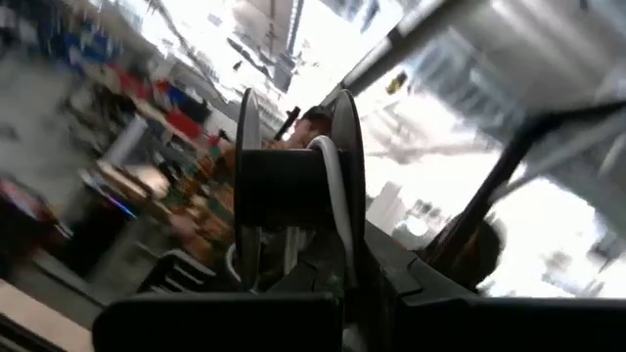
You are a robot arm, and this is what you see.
camera range to pixel <485, 197> ... 706 millimeters.
Euclidean pixel <245, 135>–pixel <39, 264> ... 2821 millimeters.
front-most of pixel <546, 134>, pixel <589, 265> ... Pixel <546, 134>.
pixel <245, 135> depth estimate ... 107 millimeters.
pixel <43, 278> observed depth ... 2085 millimeters.
closer to viewer pixel <240, 219> vs pixel <39, 264> ... Pixel <240, 219>.
